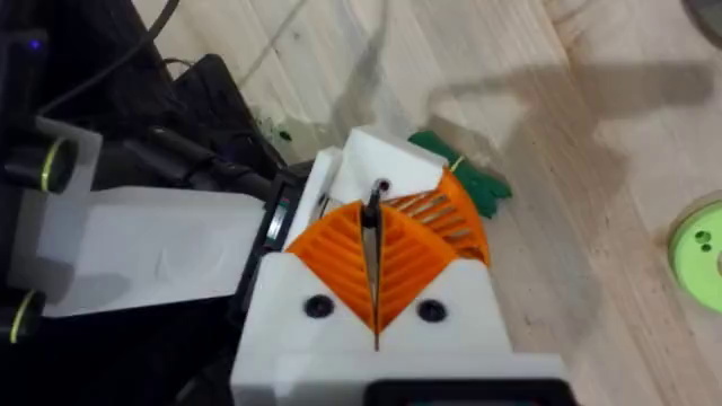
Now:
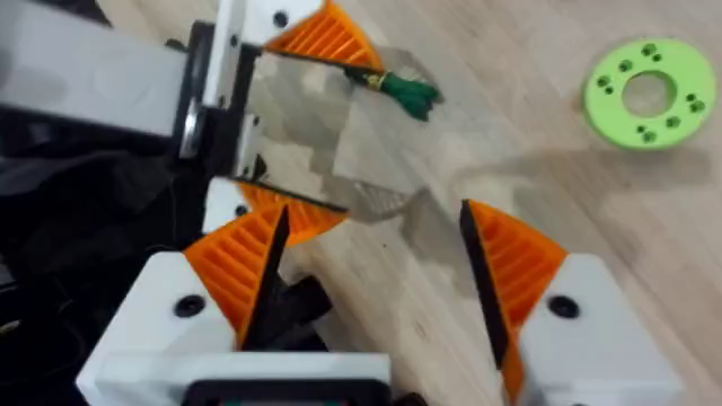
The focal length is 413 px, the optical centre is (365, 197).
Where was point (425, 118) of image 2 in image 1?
[491, 216]
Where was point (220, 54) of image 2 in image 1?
[304, 225]
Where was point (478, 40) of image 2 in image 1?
[571, 146]
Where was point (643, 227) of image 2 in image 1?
[694, 374]
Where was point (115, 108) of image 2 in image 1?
[181, 286]
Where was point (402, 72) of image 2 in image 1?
[474, 158]
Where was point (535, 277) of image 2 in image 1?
on the gripper
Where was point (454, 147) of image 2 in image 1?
[515, 249]
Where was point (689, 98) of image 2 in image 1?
out of view
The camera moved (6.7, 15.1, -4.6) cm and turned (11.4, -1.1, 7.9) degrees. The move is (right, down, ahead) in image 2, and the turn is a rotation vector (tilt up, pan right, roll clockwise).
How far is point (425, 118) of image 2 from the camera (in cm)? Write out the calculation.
Match in image 1: (491, 216)
Lens distortion: small
With the camera's turn undone = (491, 216) rotated by (-11.4, 1.1, -7.9) degrees = (510, 281)
Shift in y = 281 - 118 = 163 px
Pixels from centre = 281 - 197 = 84 px
Depth = (focal length × move down - pixels from centre × move ahead) / shift = (413 × 15.1 - 84 × (-4.6)) / 163 = (6236.3 - (-386.4)) / 163 = 6622.7 / 163 = 40.6 cm
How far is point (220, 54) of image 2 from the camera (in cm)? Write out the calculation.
Match in image 1: (304, 225)
Lens distortion: small
With the camera's turn undone = (304, 225) rotated by (-11.4, 1.1, -7.9) degrees = (320, 317)
Shift in y = 317 - 54 = 263 px
Pixels from centre = 317 - 197 = 120 px
Depth = (focal length × move down - pixels from centre × move ahead) / shift = (413 × 15.1 - 120 × (-4.6)) / 263 = (6236.3 - (-552)) / 263 = 6788.3 / 263 = 25.8 cm
